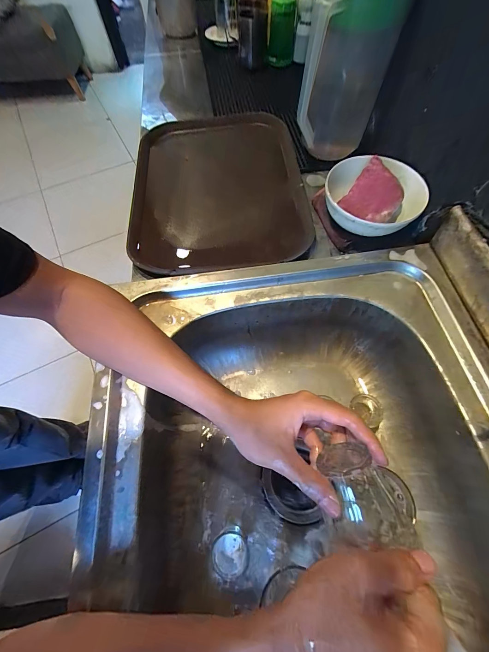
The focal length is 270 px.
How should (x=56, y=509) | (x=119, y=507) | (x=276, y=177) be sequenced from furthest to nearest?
(x=56, y=509) → (x=276, y=177) → (x=119, y=507)

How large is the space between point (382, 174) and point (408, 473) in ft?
1.426

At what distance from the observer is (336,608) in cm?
17.6

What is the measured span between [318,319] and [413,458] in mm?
239

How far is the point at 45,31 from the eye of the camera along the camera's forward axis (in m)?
1.649

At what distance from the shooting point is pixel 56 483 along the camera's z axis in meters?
0.812

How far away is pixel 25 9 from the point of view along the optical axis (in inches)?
64.81

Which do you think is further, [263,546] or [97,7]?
[97,7]

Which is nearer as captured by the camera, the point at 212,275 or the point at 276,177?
the point at 212,275

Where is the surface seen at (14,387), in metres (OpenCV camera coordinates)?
(-0.951, 0.253, 1.103)

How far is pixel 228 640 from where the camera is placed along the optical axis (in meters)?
0.183

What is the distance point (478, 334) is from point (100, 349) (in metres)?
0.465

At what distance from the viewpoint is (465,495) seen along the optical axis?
0.308 m

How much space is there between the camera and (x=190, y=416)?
426 millimetres

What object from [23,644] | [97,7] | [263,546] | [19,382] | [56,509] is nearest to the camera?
[23,644]

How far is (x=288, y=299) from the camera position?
388 mm

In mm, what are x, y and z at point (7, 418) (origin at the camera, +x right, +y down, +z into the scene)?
(-546, 213, 615)

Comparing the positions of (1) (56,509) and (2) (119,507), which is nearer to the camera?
(2) (119,507)

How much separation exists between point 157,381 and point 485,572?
0.417m

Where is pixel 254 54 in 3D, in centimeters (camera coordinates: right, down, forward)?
(2.4, -65.1, 63.8)

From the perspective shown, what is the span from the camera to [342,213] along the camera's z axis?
1.263 ft

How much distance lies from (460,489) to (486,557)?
2.47 inches

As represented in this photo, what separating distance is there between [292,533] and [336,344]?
0.286 metres
